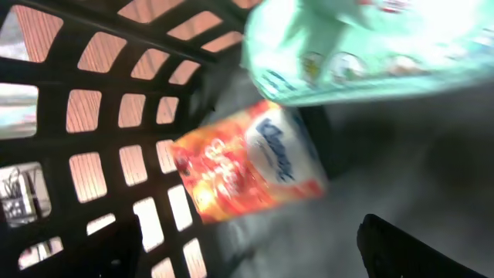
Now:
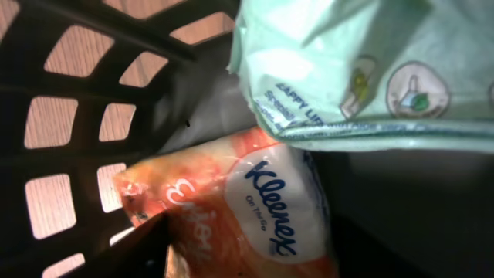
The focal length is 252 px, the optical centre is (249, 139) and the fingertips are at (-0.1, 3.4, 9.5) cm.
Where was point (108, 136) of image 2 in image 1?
[162, 120]
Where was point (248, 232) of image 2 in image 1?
[260, 169]
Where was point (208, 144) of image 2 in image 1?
[232, 114]
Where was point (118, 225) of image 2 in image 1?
[171, 182]
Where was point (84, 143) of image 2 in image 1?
[148, 125]
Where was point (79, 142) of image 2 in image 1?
[145, 124]
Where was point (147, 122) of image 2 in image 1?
[185, 110]
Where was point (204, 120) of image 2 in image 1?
[225, 105]
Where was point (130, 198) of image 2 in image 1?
[180, 159]
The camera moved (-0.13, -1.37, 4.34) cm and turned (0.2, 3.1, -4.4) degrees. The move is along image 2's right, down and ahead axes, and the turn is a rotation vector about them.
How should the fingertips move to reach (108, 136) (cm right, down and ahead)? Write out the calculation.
Match in image 1: (162, 120)
Lens distortion: small
With the camera's turn undone = (162, 120) rotated by (-0.2, -3.1, 4.4) degrees = (148, 113)
Parallax in x = 148 - 108 = 40 px
Pixels from centre = 148 - 249 = -101 px
Depth = (focal length × move right - pixels from centre × move ahead) / parallax = (252 × (-0.13) - (-101) × 4.34) / 40 = (-32.76 - (-438.34)) / 40 = 405.58 / 40 = 10.1 cm
Right of the camera = (x - centre x) × depth / focal length = (108 - 249) × 10.1 / 252 = -5.7 cm
Down from the camera = (y - centre y) × depth / focal length = (136 - 139) × 10.1 / 252 = -0.1 cm
Offset = (right, down, depth) - fingertips = (-5.7, -0.1, 10.1) - (-0.1, 3.4, 9.5) = (-5.6, -3.5, 0.6) cm
Between the fingers? no
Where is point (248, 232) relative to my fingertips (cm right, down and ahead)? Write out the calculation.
Match in image 1: (260, 169)
Lens distortion: small
With the camera's turn undone = (260, 169) rotated by (-0.2, -3.1, 4.4) degrees = (244, 170)
Parallax in y = 170 - 232 = -62 px
Pixels from centre = 170 - 139 = 31 px
Depth = (focal length × move down - pixels from centre × move ahead) / parallax = (252 × (-1.37) - 31 × 4.34) / (-62) = (-345.24 - 134.54) / (-62) = -479.78 / (-62) = 7.7 cm
Right of the camera = (x - centre x) × depth / focal length = (248 - 249) × 7.7 / 252 = 0.0 cm
Down from the camera = (y - centre y) × depth / focal length = (232 - 139) × 7.7 / 252 = 2.8 cm
Offset = (right, down, depth) - fingertips = (0.0, 2.8, 7.7) - (-0.1, 3.4, 9.5) = (0.1, -0.6, -1.8) cm
Between the fingers? maybe
